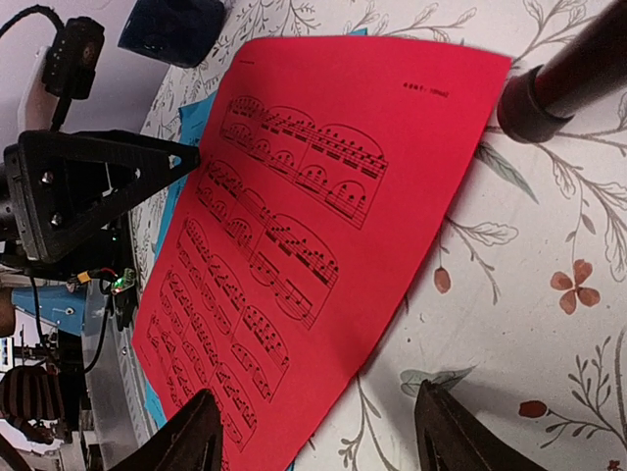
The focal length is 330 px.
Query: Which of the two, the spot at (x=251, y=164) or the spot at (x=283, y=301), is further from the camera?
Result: the spot at (x=251, y=164)
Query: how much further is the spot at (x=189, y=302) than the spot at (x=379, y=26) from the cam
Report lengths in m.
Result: approx. 0.083 m
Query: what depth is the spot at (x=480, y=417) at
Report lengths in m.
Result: approx. 0.082 m
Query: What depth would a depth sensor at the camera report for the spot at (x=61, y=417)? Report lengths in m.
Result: approx. 1.785 m
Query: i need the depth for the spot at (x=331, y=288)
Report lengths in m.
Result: approx. 0.129 m
